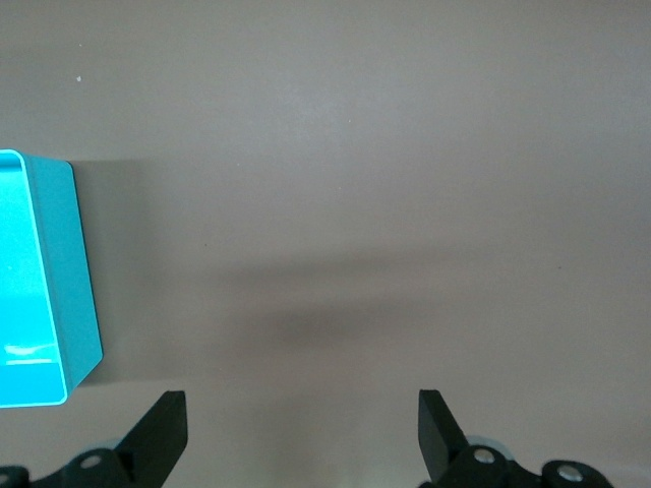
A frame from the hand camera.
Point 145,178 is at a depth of 54.2 cm.
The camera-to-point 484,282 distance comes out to 57.7 cm.
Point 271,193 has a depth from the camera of 54.8 cm.
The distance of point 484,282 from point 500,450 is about 29.2 cm.
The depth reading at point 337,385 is 61.1 cm.
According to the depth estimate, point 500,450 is 63.7 cm from the camera.
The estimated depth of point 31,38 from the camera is 50.3 cm.
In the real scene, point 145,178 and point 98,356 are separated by 27.9 cm, point to point.
